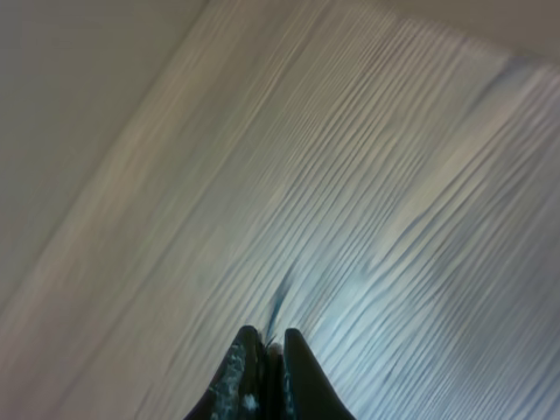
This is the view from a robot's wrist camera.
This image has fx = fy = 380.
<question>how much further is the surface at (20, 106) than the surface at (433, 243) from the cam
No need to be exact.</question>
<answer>5cm behind.</answer>
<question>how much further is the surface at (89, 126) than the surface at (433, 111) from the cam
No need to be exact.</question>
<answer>10cm behind.</answer>
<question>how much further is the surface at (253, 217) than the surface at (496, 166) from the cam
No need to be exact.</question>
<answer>7cm behind.</answer>
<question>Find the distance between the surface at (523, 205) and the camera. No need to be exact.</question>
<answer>Roughly 34cm.</answer>
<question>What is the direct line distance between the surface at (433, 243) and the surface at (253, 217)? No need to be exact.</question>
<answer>It's about 19cm.</answer>
